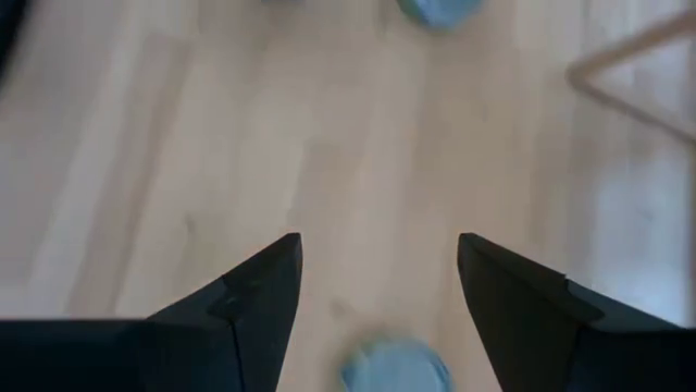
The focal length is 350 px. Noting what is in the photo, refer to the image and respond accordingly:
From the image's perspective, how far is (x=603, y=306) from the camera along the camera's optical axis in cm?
6.3

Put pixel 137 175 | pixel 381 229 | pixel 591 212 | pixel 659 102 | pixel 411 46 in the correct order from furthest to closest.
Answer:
1. pixel 659 102
2. pixel 591 212
3. pixel 411 46
4. pixel 381 229
5. pixel 137 175

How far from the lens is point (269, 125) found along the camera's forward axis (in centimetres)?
26.7

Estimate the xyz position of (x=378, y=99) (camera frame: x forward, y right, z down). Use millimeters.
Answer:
(307, 26, -81)

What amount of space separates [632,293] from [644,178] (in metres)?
0.143

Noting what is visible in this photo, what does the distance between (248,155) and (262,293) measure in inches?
7.94

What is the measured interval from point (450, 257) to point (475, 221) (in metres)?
0.044

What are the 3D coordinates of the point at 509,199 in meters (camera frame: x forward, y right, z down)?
(0.347, 0.158, 0.005)

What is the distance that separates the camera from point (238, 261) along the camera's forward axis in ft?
0.809

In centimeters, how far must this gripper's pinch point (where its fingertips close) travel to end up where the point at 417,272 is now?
20.0

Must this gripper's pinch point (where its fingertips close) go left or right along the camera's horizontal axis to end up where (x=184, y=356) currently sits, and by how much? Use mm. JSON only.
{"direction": "left", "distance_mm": 31}

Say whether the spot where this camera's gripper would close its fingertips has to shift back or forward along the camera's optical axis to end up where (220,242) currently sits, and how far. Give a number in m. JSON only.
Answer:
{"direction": "forward", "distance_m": 0.135}

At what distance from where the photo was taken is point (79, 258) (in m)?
0.214

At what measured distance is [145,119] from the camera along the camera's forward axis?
9.32 inches

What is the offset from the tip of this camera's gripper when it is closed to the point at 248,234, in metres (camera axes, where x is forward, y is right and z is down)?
(0.143, -0.081, 0.010)

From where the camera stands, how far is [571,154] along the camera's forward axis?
390 millimetres

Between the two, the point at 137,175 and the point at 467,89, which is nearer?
the point at 137,175

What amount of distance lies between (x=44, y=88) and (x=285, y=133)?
5.96 inches

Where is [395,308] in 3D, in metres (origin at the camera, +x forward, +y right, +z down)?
(0.286, 0.038, 0.092)

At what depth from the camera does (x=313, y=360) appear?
0.842ft

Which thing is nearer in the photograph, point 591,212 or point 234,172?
point 234,172

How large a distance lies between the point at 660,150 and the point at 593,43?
164 mm

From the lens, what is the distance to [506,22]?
37.9cm

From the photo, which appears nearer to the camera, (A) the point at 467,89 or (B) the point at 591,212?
(A) the point at 467,89

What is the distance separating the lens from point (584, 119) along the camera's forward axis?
407 mm

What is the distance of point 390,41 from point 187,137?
0.193m

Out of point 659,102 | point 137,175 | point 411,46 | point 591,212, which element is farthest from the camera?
point 659,102
